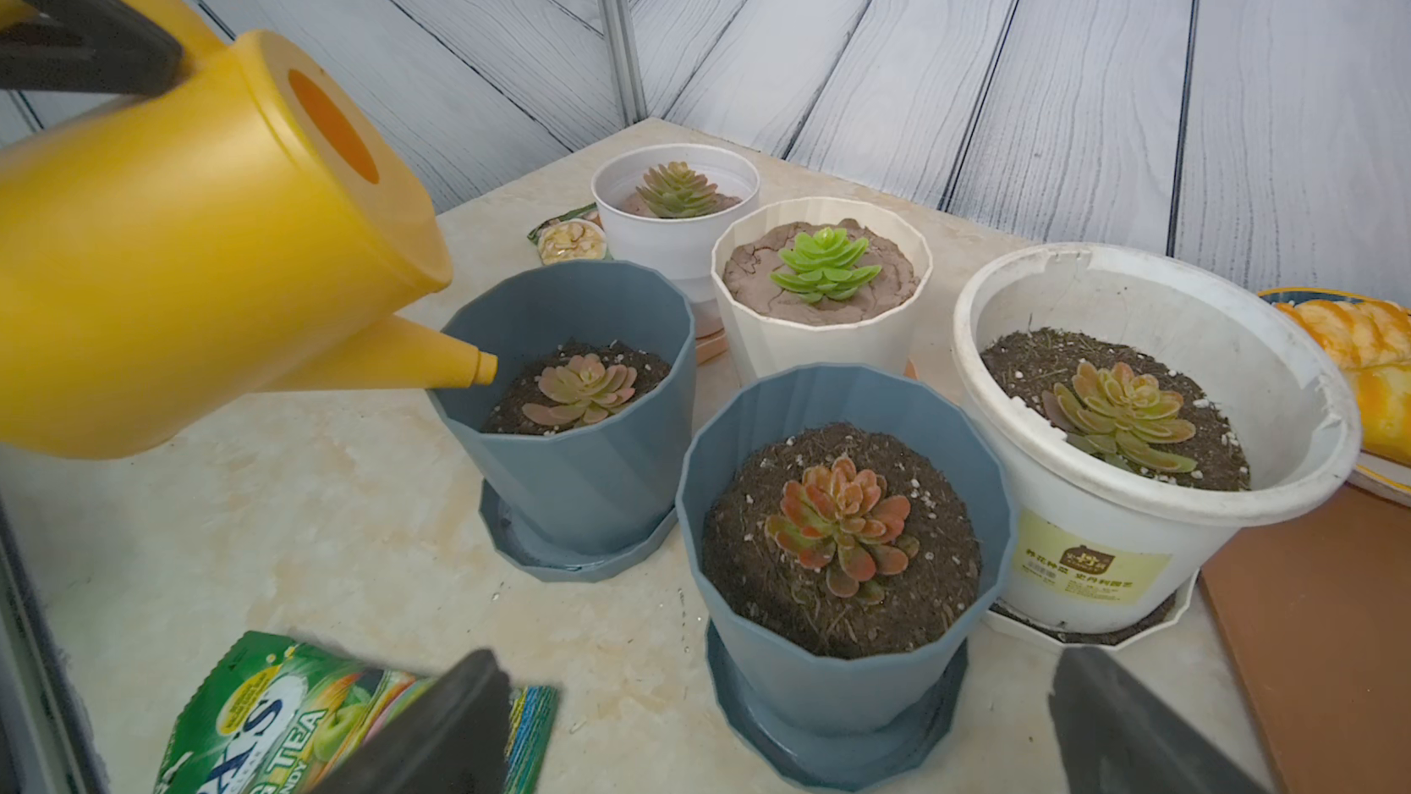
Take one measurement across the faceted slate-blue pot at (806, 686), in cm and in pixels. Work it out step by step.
True size ≈ 13.5 cm
Edges: (737, 395), (946, 665)
Size in pixels = √((946 - 737)² + (665 - 395)²) = 341 px
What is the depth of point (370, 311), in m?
0.206
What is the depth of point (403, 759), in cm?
6.8
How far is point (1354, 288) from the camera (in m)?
0.461
